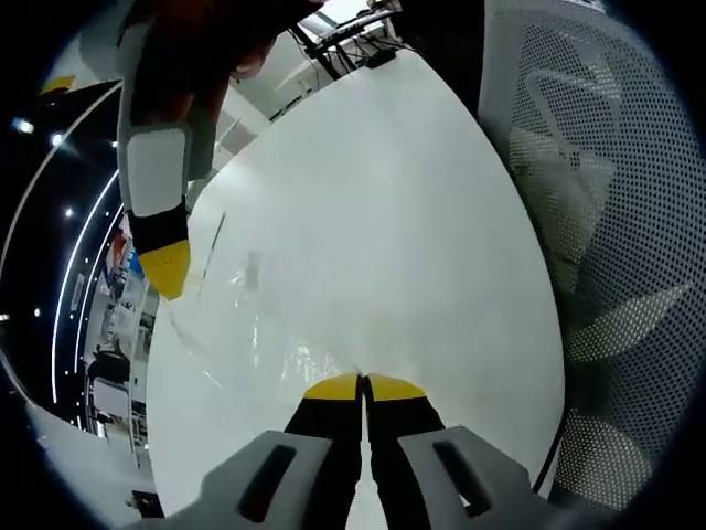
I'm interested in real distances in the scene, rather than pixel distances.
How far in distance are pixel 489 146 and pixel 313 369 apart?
28.6 cm

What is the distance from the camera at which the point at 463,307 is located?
0.513ft

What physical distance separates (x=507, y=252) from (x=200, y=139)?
0.20 meters

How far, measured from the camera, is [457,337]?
0.493 ft

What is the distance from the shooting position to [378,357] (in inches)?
6.92

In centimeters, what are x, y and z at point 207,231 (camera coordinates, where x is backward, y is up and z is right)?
(-58.8, 10.2, -45.0)

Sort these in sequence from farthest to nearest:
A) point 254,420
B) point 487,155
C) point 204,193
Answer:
1. point 204,193
2. point 254,420
3. point 487,155

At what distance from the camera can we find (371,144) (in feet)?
0.99

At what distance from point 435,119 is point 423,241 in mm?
190

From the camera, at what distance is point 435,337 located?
0.16 m

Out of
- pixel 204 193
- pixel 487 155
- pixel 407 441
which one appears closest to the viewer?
pixel 407 441

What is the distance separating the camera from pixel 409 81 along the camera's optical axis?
1.132ft

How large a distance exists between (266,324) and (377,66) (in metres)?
0.69

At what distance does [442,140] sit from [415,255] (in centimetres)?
15.2

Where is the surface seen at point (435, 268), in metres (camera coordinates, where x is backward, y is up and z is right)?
(-0.182, -0.003, 0.062)

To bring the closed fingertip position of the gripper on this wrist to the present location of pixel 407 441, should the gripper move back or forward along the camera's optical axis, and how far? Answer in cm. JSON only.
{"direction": "back", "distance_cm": 6.8}

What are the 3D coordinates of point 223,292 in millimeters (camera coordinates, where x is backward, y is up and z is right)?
(-368, -47, -243)

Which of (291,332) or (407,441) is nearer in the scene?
(407,441)

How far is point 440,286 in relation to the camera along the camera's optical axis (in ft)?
0.57

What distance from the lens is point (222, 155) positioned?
8.016 ft

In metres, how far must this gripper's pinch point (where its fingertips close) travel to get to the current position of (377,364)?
0.06

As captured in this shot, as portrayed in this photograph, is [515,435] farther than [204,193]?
No

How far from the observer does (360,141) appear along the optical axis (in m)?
0.32

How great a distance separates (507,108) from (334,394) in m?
0.28

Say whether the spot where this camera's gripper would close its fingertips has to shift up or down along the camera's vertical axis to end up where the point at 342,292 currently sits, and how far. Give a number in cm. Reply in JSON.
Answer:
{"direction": "up", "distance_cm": 2.5}

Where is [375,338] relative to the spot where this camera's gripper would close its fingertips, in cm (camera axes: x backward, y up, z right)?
(-6.0, -0.9, 1.7)
